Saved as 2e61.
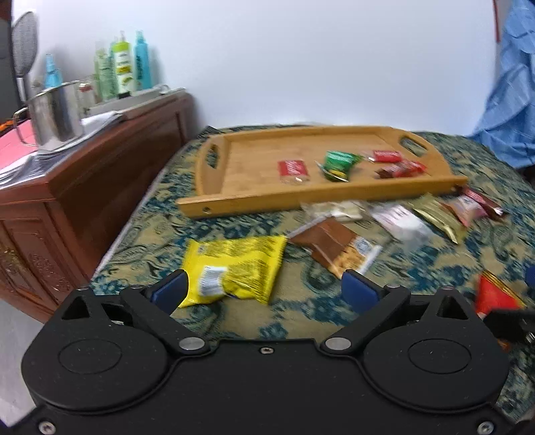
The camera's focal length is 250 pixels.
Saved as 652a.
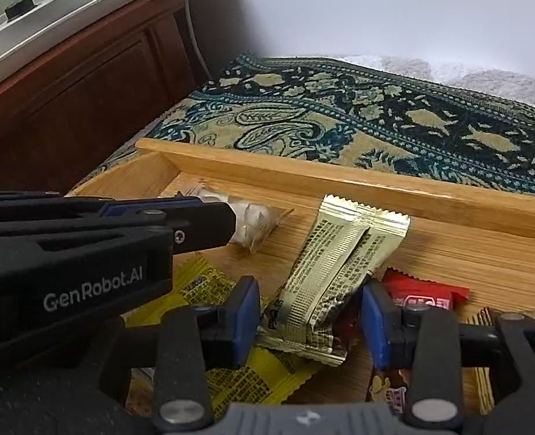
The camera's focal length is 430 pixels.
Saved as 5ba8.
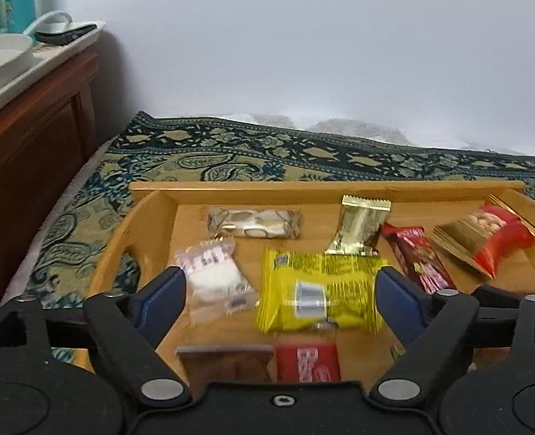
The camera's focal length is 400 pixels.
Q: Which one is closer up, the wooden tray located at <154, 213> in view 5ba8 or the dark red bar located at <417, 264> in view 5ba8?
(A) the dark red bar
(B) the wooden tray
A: (A)
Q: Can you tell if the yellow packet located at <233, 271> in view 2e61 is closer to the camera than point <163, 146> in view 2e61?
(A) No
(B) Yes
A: (B)
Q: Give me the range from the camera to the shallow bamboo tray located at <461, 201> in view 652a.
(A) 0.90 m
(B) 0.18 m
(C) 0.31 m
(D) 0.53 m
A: (B)
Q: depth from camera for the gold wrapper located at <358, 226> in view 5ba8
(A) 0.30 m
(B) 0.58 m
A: (A)
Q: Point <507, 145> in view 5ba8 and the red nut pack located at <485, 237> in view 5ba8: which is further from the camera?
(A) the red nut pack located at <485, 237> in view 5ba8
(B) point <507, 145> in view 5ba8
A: (B)
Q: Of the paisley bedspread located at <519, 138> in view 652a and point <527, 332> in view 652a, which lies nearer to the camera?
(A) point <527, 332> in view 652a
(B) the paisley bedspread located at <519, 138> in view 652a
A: (A)
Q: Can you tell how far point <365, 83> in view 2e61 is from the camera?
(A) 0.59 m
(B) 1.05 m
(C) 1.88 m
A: (A)
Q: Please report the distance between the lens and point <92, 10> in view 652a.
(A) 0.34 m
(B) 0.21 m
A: (A)
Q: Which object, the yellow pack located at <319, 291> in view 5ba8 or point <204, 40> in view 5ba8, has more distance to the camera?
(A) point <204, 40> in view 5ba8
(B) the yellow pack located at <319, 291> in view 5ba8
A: (A)
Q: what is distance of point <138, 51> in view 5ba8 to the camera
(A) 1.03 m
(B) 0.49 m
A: (B)
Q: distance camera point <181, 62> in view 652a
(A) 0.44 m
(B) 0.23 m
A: (A)
